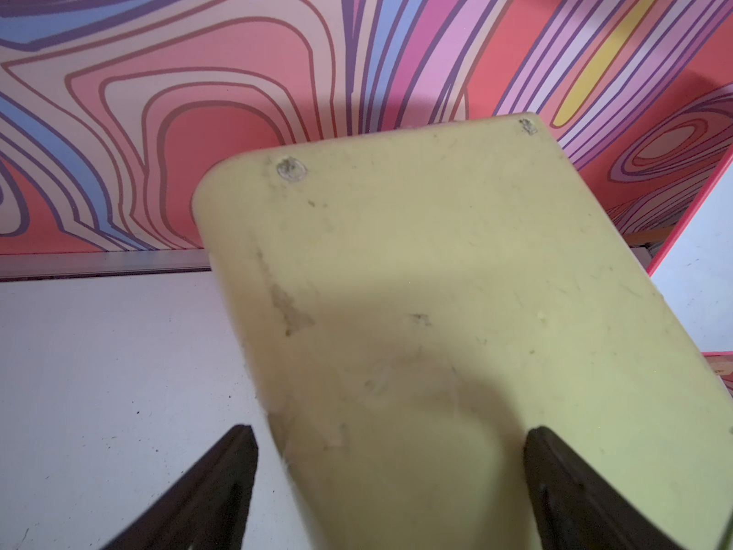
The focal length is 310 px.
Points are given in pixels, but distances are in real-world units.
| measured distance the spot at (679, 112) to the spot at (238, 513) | 49.8 centimetres. |
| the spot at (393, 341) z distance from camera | 9.8 centimetres. |
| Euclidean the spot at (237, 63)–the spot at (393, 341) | 20.1 centimetres. |
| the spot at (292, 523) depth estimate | 25.6 centimetres. |
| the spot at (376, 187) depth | 11.9 centimetres. |
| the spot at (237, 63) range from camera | 20.3 centimetres. |
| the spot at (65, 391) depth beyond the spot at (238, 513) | 17.2 centimetres. |
